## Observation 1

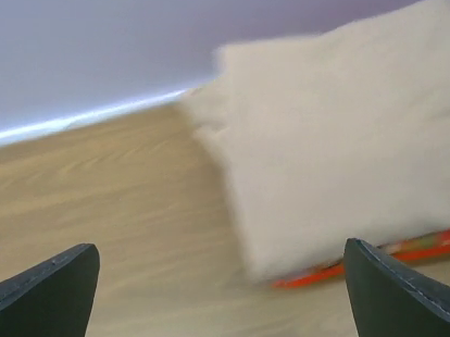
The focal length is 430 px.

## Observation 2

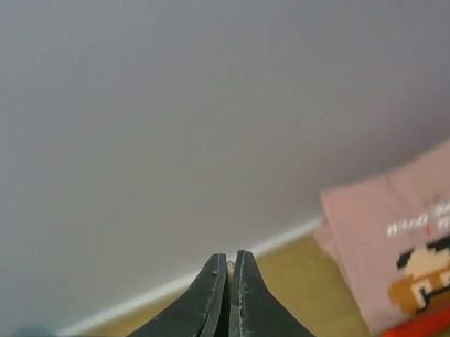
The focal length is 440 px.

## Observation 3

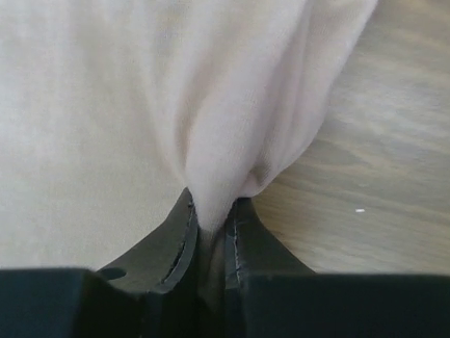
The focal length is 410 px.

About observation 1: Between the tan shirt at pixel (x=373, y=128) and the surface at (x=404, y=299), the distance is 12 inches.
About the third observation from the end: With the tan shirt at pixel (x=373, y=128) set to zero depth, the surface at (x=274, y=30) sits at 5 inches.
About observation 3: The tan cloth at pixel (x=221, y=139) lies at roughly 6 inches from the camera.
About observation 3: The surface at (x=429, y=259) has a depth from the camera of 7 inches.
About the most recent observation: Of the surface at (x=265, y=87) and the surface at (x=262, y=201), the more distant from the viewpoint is the surface at (x=262, y=201).
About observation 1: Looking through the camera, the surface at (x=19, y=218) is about 22 inches away.
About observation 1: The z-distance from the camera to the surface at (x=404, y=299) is 4 inches.
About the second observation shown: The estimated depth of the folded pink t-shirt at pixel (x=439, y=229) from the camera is 21 inches.
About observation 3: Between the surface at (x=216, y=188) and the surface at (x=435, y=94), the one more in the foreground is the surface at (x=216, y=188).
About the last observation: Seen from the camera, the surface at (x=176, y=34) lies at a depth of 6 inches.
